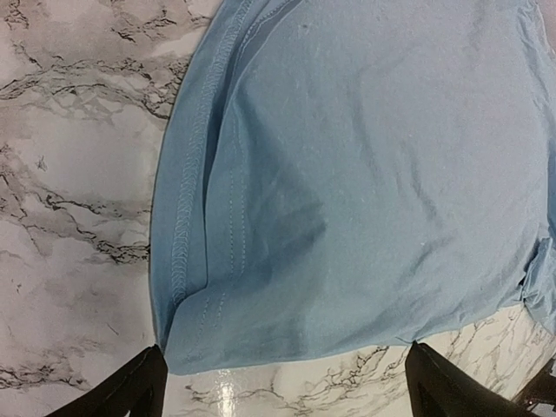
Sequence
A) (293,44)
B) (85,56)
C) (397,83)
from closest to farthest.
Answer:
(85,56)
(293,44)
(397,83)

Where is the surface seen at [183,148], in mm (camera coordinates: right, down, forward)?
(-50, -33, 139)

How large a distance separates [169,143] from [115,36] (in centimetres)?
7.0

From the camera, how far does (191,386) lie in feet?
0.477

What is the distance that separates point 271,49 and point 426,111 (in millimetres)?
129

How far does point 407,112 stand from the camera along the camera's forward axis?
0.192 meters

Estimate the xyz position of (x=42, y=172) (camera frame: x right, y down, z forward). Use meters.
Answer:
(-0.121, -0.021, 0.112)

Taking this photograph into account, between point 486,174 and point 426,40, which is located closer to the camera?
point 426,40

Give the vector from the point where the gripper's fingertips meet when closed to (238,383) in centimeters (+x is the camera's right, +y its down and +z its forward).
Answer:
(-2.8, 4.9, 6.3)

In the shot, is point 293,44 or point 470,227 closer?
point 293,44

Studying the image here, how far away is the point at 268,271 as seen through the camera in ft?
0.517

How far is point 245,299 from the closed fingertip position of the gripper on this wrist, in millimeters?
64

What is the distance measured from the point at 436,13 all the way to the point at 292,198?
0.724 ft

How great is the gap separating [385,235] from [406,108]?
3.70 inches

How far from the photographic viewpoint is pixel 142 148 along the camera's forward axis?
0.131 meters

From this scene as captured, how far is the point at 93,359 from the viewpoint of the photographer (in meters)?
0.124

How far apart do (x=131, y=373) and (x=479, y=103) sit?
1.056 feet

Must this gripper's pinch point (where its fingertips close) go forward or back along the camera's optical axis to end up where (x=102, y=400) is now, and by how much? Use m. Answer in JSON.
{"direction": "back", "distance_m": 0.037}

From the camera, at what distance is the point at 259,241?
0.156 m

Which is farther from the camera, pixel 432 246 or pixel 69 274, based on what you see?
pixel 432 246

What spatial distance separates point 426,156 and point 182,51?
0.593ft

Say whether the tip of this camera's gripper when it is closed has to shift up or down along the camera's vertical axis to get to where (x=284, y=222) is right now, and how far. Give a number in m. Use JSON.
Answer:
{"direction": "up", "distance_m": 0.048}

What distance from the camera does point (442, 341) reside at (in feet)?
0.743

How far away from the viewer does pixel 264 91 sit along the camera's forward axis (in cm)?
15.3

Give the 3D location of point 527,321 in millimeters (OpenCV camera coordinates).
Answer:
(375, 165, 320)

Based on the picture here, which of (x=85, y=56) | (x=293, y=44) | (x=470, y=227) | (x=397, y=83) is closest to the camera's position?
(x=85, y=56)

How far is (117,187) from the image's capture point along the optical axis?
0.419 ft
